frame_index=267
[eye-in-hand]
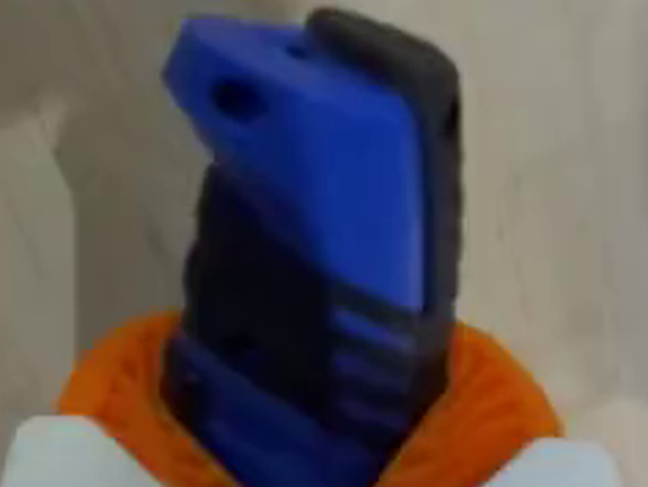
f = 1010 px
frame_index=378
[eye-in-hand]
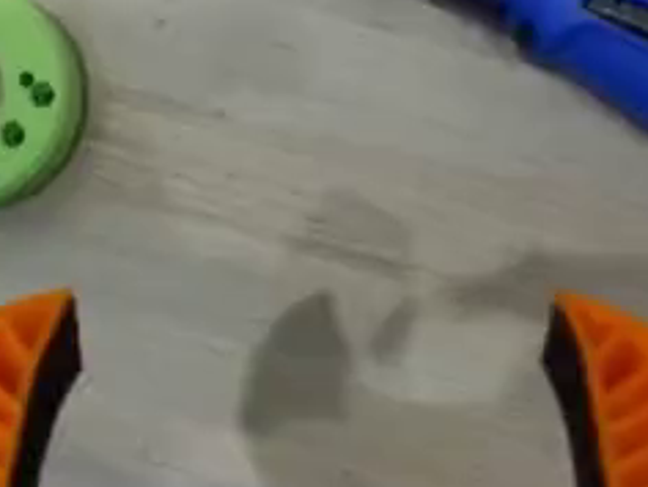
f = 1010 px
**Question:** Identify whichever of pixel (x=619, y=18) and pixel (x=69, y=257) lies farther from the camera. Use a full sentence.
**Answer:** Between pixel (x=619, y=18) and pixel (x=69, y=257), the object deeper in the scene is pixel (x=69, y=257).

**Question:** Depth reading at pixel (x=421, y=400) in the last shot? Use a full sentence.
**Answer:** From the lens, pixel (x=421, y=400) in the last shot is about 14.8 inches away.

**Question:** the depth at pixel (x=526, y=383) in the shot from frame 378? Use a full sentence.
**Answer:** Along the camera's viewing axis, pixel (x=526, y=383) in the shot from frame 378 is 14.7 inches out.

